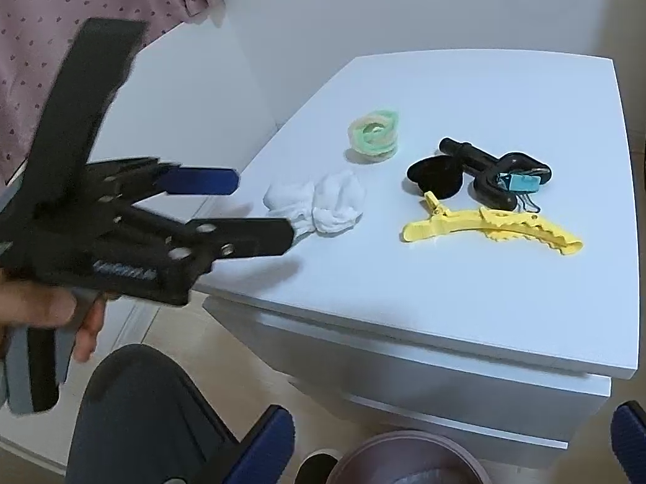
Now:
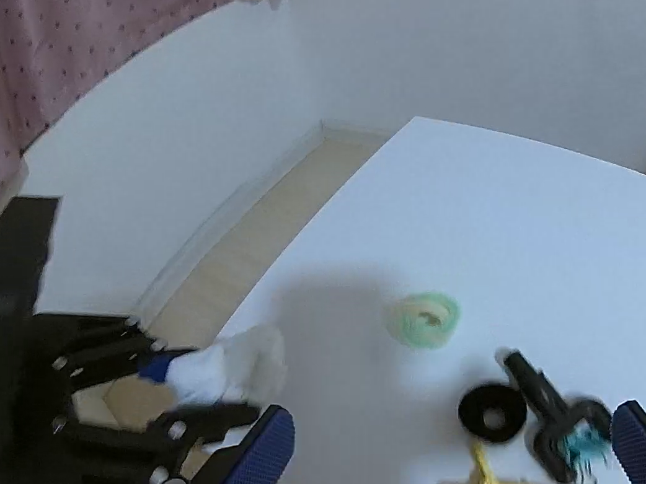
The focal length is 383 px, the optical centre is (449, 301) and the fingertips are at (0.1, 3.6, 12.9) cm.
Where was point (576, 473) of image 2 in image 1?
[518, 202]
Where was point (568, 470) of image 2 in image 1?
[508, 196]
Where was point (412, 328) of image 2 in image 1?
[363, 136]
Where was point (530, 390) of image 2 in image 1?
[464, 156]
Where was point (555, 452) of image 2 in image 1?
[494, 185]
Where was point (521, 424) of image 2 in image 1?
[461, 182]
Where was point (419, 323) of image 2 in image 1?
[367, 131]
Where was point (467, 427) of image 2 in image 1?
[415, 182]
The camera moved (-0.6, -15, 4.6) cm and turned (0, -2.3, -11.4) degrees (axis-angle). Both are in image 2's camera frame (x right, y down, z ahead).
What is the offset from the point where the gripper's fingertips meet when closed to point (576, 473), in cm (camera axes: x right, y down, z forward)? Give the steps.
Same point in image 1: (518, 202)
Lens distortion: too large to triangulate
Depth: about 18.5 cm
Right of the camera: about 6.9 cm
Down from the camera: about 9.4 cm
Offset = (right, down, depth) - fingertips = (6.9, 9.4, 18.5) - (0.1, 3.6, 12.9) = (6.8, 5.8, 5.6) cm
Between the fingers? no
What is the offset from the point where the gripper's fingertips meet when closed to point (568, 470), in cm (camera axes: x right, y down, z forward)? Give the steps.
Same point in image 1: (508, 196)
Lens distortion: too large to triangulate
Depth: about 18.5 cm
Right of the camera: about 6.4 cm
Down from the camera: about 9.1 cm
Offset = (right, down, depth) - fingertips = (6.4, 9.1, 18.5) - (0.1, 3.6, 12.9) = (6.3, 5.5, 5.6) cm
Between the fingers? no
